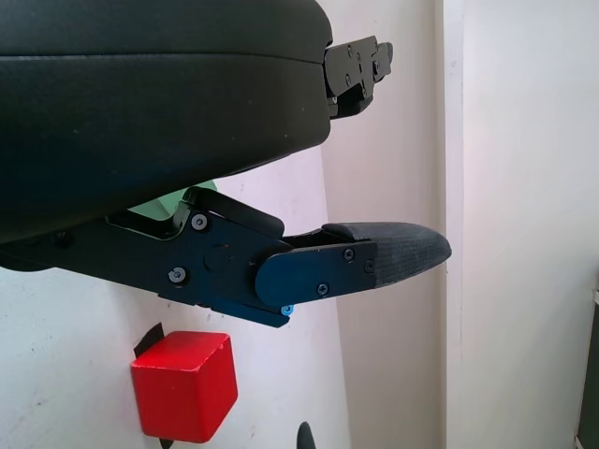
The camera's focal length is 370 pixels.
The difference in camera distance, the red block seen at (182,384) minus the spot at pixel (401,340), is -51 centimeters.
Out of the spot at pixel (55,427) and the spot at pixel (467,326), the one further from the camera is the spot at pixel (467,326).
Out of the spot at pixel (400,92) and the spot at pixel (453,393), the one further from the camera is the spot at pixel (453,393).
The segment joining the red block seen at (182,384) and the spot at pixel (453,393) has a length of 63 centimeters.
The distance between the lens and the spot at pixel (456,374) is 66 centimeters.
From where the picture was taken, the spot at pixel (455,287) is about 62 centimeters away.
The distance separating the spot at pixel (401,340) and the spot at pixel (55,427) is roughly 65 centimeters.
